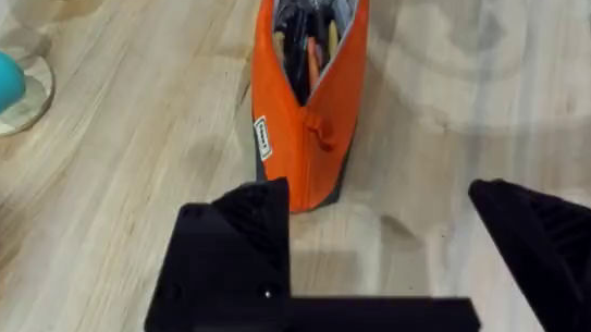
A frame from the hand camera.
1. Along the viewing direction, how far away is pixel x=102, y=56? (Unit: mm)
Seen from the camera, pixel x=102, y=56 lies at a depth of 417 millimeters.
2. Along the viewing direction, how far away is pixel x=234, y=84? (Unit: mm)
Seen from the camera, pixel x=234, y=84 lies at a depth of 415 millimeters.
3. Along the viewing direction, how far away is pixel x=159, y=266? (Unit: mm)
Seen from the camera, pixel x=159, y=266 lies at a depth of 355 millimeters.
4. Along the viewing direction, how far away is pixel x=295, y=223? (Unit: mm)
Seen from the camera, pixel x=295, y=223 lies at a depth of 373 millimeters.
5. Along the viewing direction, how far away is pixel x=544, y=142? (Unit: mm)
Seen from the camera, pixel x=544, y=142 lies at a depth of 413 millimeters.
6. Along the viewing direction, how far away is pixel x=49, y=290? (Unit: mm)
Seen from the camera, pixel x=49, y=290 lies at a depth of 345 millimeters.
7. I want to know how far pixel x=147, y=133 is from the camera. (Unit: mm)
The camera sees pixel x=147, y=133 at a depth of 394 millimeters.
